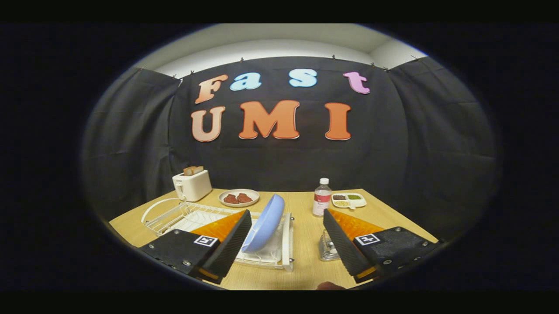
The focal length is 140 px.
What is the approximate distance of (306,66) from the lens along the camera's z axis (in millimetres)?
699

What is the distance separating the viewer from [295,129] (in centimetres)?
77.4

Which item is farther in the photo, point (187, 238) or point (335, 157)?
point (335, 157)

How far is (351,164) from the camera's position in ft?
2.552

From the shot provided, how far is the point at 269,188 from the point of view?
84.9 centimetres

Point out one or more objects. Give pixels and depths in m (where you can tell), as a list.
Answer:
- toaster (192,185): 0.573 m
- blue plate (263,223)
- white dish rack (184,216): 0.425 m
- wooden table (306,265): 0.252 m
- bottle (322,197): 0.461 m
- divided tray (348,199): 0.600 m

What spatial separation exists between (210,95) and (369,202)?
120.0 centimetres

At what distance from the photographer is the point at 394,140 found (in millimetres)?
711

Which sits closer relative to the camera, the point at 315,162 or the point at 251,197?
the point at 251,197

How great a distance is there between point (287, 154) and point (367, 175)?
0.525m

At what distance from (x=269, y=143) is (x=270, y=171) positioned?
7.42 inches

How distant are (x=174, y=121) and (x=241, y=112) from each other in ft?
1.928

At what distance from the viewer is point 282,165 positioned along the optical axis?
81.6 centimetres

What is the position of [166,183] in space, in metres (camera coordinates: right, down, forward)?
(-0.905, 0.183, 0.827)

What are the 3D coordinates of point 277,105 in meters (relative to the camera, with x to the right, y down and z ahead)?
(-0.032, -0.376, 0.760)

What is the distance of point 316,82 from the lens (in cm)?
71.4

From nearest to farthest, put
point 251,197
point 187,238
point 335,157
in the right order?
1. point 187,238
2. point 251,197
3. point 335,157

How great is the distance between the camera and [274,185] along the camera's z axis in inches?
33.13
